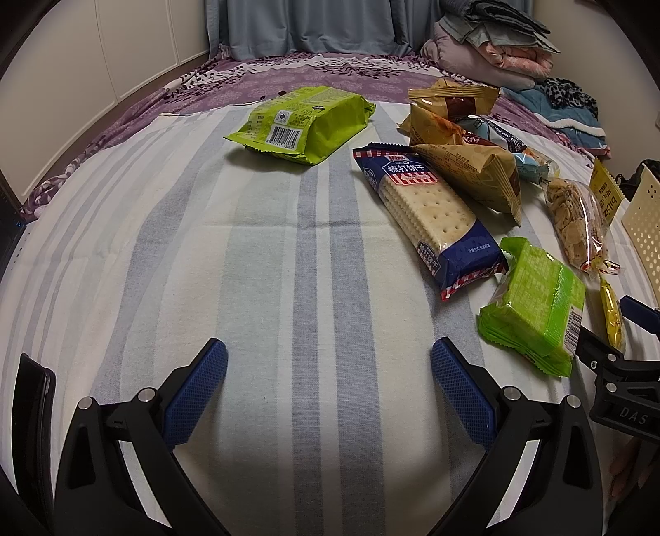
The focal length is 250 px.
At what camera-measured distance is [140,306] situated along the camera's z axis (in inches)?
4.59

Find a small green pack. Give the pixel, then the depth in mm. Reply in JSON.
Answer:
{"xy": [536, 307], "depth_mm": 92}

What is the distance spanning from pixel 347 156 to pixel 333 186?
48 millimetres

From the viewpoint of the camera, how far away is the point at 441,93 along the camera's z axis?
15.2 cm

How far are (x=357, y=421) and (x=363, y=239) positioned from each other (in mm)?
93

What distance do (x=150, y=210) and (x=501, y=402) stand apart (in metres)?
0.241

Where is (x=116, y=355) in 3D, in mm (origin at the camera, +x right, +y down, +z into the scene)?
(-119, 48, 100)

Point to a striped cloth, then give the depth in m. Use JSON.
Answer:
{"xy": [248, 268], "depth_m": 0.129}

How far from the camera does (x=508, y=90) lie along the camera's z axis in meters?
0.732

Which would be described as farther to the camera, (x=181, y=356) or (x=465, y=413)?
(x=181, y=356)

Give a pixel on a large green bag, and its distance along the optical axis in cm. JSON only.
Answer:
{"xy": [303, 122], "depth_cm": 16.9}

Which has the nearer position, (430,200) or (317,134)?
(430,200)

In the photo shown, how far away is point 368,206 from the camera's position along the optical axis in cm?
15.4

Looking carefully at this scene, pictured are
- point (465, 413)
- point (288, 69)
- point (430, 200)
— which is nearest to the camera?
point (465, 413)

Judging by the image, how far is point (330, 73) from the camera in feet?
2.121

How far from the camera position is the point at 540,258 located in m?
0.106

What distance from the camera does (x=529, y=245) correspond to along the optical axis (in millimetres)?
111

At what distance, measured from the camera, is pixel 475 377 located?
0.073 metres

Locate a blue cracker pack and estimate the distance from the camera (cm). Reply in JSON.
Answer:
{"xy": [429, 215], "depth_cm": 12.6}

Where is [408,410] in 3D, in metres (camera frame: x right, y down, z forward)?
(0.034, 0.059, 0.090)

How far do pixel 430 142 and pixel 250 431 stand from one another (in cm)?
19.8
